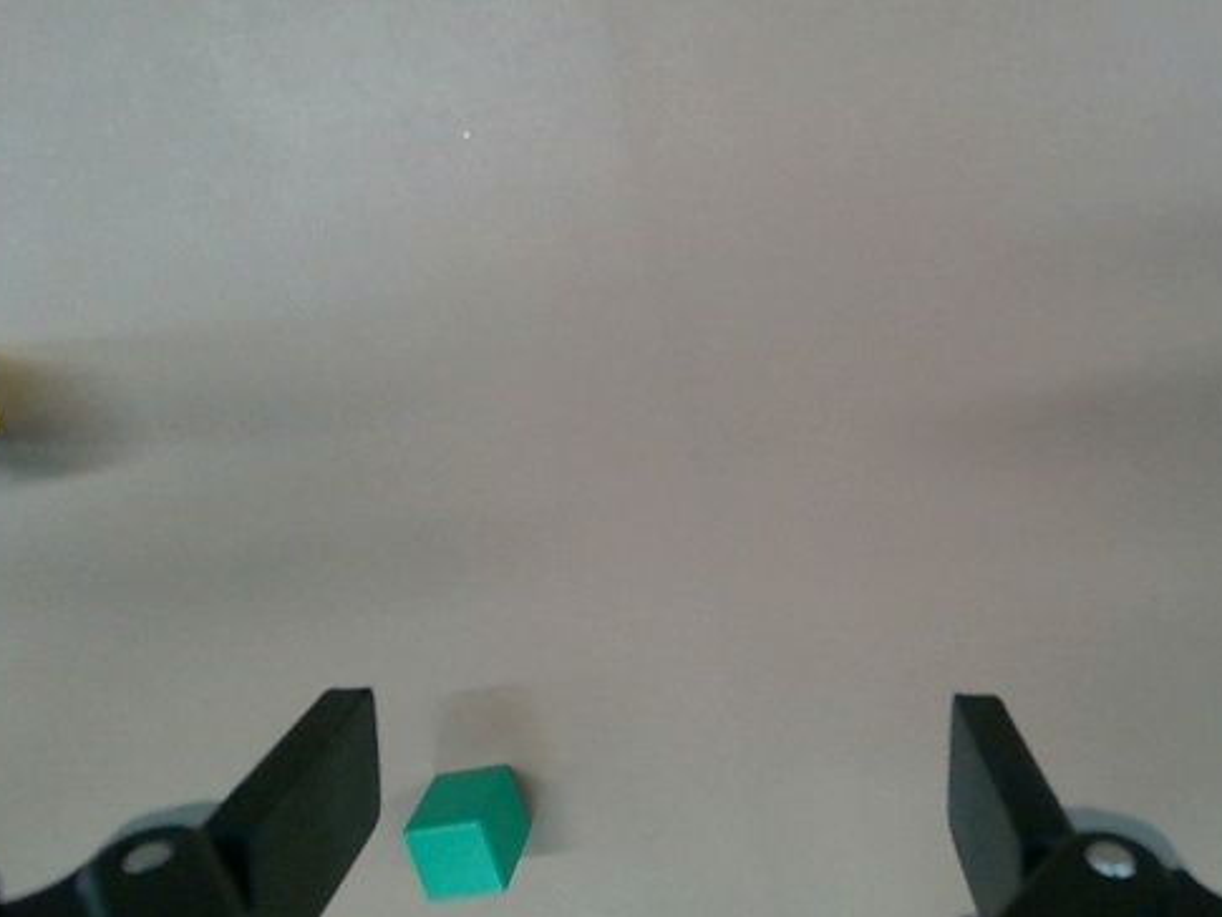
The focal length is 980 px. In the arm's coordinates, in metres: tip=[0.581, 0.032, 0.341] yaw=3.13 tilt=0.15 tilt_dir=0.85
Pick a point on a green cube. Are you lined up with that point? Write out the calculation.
Green cube: at (469, 832)
Spot straight below the gripper: (776, 328)
Gap right in the picture ~ -0.169 m
Gap up in the picture ~ -0.277 m
Picture right, in the arm's axes = (cos(yaw), sin(yaw)) = (cos(3.13), sin(3.13)) = (-1.000, 0.012)
Picture up, in the arm's axes = (-sin(yaw), cos(yaw)) = (-0.012, -1.000)
Move = gap right * picture right + gap up * picture up = -0.169 * (-1.000, 0.012) + (-0.277) * (-0.012, -1.000) = (0.172, 0.275) m
Target = tip + move = (0.581, 0.032) + (0.172, 0.275) = (0.753, 0.307) m
Length of the move = sqrt(0.172**2 + 0.275**2) = 0.324 m
Lined up (within 0.02 m)? 0.324 >= 0.02, so no
